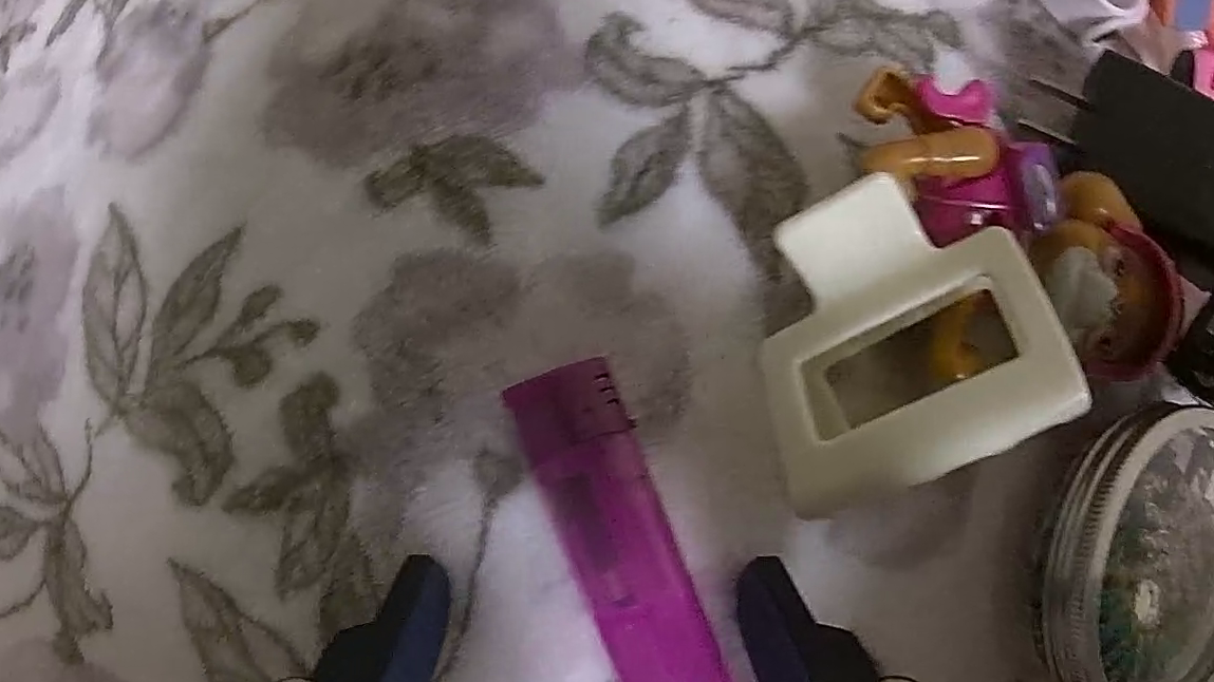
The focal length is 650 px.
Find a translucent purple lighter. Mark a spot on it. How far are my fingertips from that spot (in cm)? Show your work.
Where the fingertips would meet: pixel (586, 573), depth ≈ 13.1 cm
Translucent purple lighter: pixel (581, 448), depth ≈ 11.0 cm
Forward = object depth − fingertip depth = 11.0 − 13.1 = -2.1 cm
Right of the fingertips ≈ -0.1 cm
Down from the fingertips ≈ -2.7 cm
Total distance = √(forward² + right² + down²) = √((-2.1)² + (-0.1)² + (-2.7)²) = 3.4 cm
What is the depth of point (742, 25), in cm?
12.2
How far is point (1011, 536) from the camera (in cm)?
11.3
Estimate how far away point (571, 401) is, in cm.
11.1
